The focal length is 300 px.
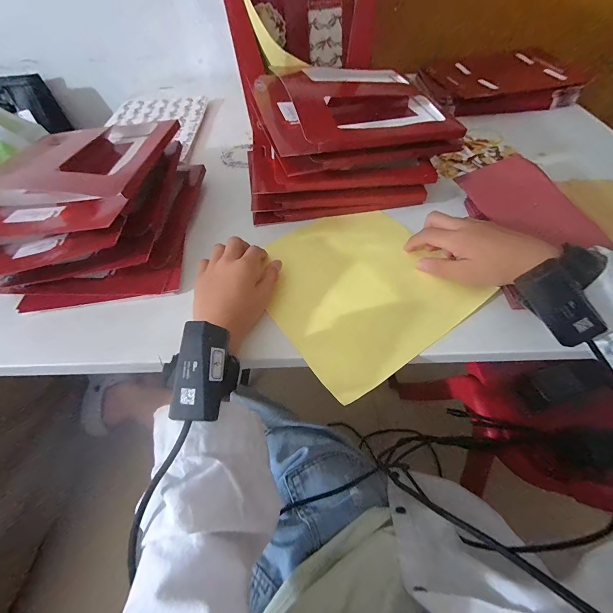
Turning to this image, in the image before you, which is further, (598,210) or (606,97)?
(606,97)

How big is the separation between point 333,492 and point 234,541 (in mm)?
206

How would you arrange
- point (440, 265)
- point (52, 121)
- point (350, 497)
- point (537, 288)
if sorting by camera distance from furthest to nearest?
point (52, 121) > point (350, 497) > point (440, 265) > point (537, 288)

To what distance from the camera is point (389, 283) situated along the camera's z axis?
1.124 ft

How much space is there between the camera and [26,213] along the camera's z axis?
0.306 meters

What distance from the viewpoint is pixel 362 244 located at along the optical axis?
382 millimetres

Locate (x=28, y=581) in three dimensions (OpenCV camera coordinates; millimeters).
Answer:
(-437, 431, 475)

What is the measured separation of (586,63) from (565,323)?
1.439m

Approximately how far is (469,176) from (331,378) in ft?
1.130

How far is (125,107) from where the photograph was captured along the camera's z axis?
63.1 centimetres

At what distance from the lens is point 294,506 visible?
1.206 ft

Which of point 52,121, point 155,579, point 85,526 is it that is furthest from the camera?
point 52,121

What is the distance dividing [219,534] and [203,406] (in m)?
0.083

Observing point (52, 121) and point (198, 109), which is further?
point (52, 121)

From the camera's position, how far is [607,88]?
1.041 m

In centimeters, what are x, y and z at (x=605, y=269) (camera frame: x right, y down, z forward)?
(25.4, -3.1, 25.7)

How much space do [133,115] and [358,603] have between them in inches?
33.21

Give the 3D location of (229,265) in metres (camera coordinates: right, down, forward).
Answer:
(-0.077, -0.041, 0.302)

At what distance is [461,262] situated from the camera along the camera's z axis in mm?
314

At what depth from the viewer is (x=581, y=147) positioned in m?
0.505

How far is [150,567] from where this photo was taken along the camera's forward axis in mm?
193

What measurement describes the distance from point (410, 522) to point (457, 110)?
68.4 cm
